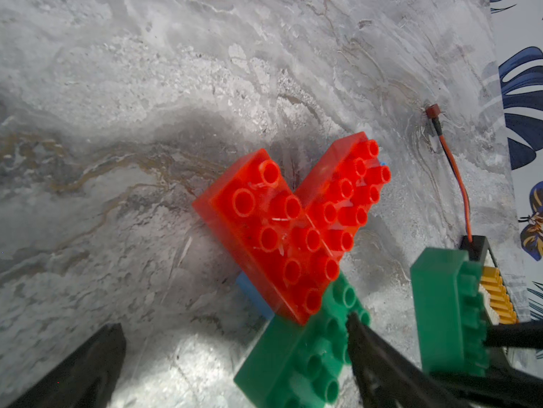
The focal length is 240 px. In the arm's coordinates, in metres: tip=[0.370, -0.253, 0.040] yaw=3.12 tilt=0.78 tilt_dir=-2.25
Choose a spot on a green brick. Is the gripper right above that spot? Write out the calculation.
Green brick: pixel (287, 376)
Going straight down, the gripper lands at: (208, 318)
Offset right in the picture ≈ 0.015 m
Offset up in the picture ≈ -0.012 m
Picture right, in the arm's axes = (cos(yaw), sin(yaw)) = (cos(3.12), sin(3.12)) = (-1.000, 0.022)
Picture up, in the arm's axes = (-sin(yaw), cos(yaw)) = (-0.022, -1.000)
Move = offset right × picture right + offset up × picture up = 0.015 × (-1.000, 0.022) + (-0.012) × (-0.022, -1.000) = (-0.015, 0.012) m
Target = tip + move = (0.370, -0.253) + (-0.015, 0.012) = (0.355, -0.241) m
Length of the move = √((-0.015)² + 0.012²) = 0.019 m
Lined up (within 0.02 m)? 0.019 < 0.02, so yes
